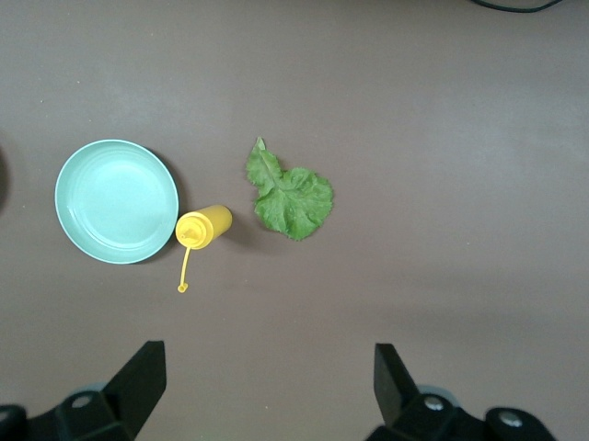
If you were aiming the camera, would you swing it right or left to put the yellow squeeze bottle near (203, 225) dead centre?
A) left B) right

A

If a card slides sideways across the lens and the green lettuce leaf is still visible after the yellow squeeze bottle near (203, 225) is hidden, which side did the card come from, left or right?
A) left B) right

A

